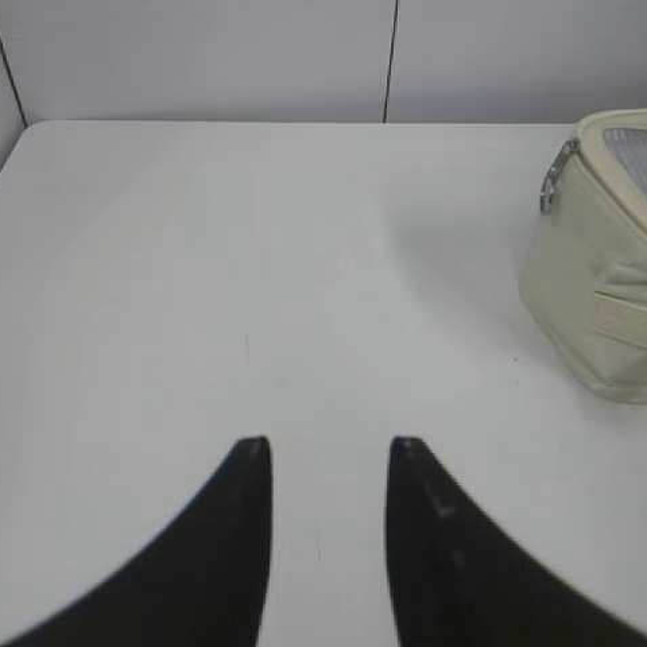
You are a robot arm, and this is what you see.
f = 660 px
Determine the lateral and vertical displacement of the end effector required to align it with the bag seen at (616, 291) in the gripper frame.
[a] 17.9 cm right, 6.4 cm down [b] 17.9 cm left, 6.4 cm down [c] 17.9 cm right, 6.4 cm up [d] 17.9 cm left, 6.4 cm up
[a] 17.9 cm right, 6.4 cm down
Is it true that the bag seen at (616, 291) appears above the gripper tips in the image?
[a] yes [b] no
[a] yes
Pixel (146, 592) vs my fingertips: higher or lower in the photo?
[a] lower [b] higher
[a] lower
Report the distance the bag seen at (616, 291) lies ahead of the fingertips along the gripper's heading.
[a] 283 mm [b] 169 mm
[a] 283 mm
